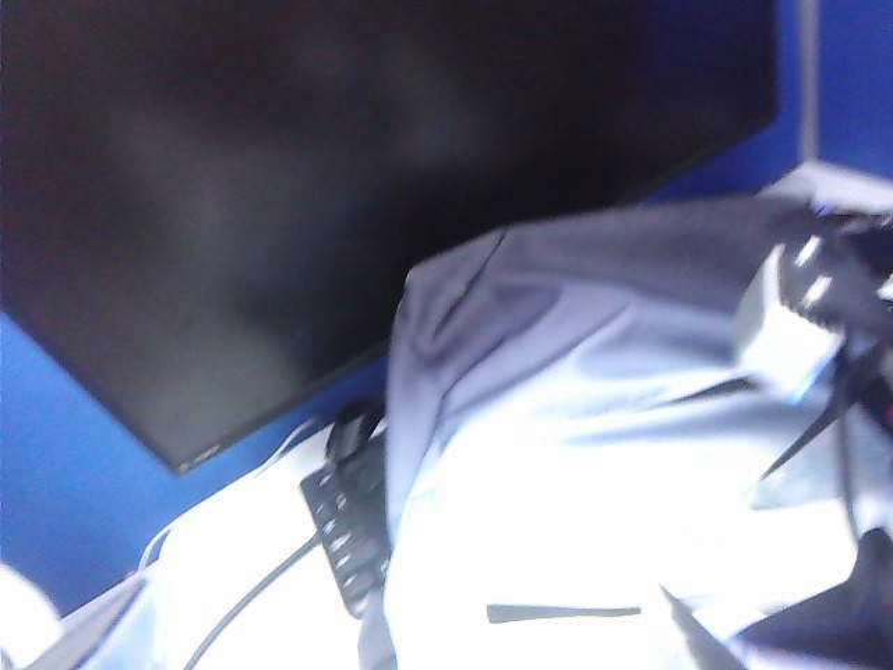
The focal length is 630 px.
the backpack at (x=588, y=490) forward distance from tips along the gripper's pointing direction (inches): 7.9
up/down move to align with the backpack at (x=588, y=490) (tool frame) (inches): down: 6.5
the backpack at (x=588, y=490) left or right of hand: right
